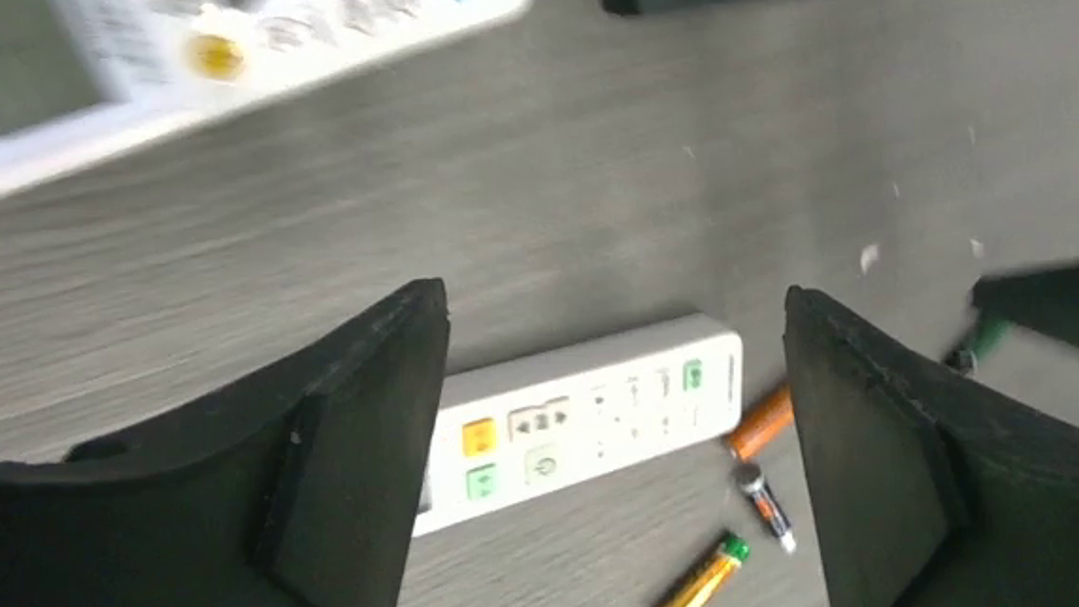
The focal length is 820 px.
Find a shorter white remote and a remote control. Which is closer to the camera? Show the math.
Shorter white remote: at (576, 411), depth ≈ 23.2 cm
Remote control: at (76, 16), depth ≈ 15.1 cm
Comparison: 15.1 < 23.2
Closer: remote control
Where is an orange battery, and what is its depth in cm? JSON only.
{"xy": [764, 421], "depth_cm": 29.1}
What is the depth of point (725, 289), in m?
0.28
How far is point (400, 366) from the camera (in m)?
0.12
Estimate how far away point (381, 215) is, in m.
0.21
